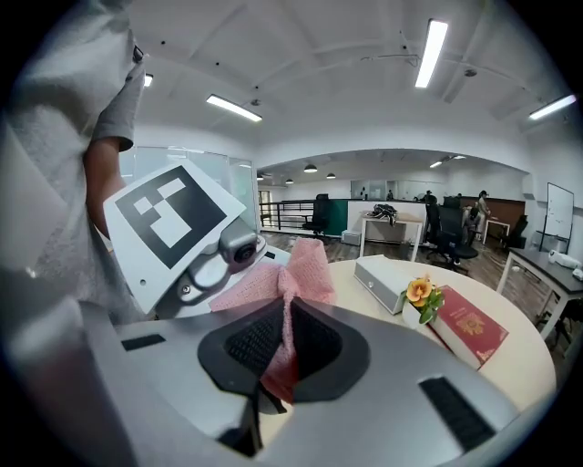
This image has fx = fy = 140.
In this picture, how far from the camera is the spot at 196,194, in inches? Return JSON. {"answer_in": 3.1}
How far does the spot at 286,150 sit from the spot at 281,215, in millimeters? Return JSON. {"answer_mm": 1953}
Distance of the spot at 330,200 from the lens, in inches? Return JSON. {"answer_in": 122.8}
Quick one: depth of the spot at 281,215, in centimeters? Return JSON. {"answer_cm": 440.0}
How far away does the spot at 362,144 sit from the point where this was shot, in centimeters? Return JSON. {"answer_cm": 257.3}
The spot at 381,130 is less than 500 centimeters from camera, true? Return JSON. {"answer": true}
